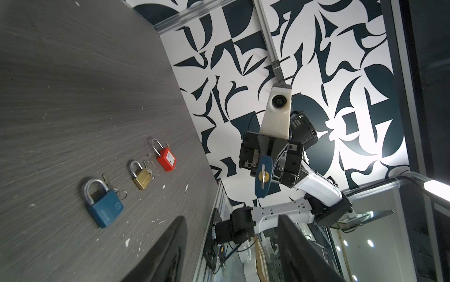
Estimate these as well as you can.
(1) Splitting the photo into two halves along a vertical line through the gripper, is the red padlock at <167, 161> found in the left or right part?
Solution: left
(2) After a vertical cut through the gripper's center, which piece, right or left, should I keep to hold on to the steel shackle at <155, 139>?
Solution: left
(3) If the red padlock at <167, 161> were put where the silver shackle at <85, 189> is and the silver shackle at <85, 189> where the red padlock at <167, 161> is, would the silver shackle at <85, 189> be moving toward the camera?
Solution: no
(4) To keep the steel shackle at <155, 139> in view, which half of the photo should you cover, the right or left?
Solution: right
(5) Moving straight at a fixed speed, which of the silver shackle at <85, 189> or the steel shackle at <155, 139> would take the camera fewer seconds to touch?
Solution: the silver shackle
(6) If the steel shackle at <155, 139> were perfectly sharp in this shot, would any blur on the dark blue padlock at <105, 209> come from it being behind the focus or in front of the focus?
Solution: in front of the focus
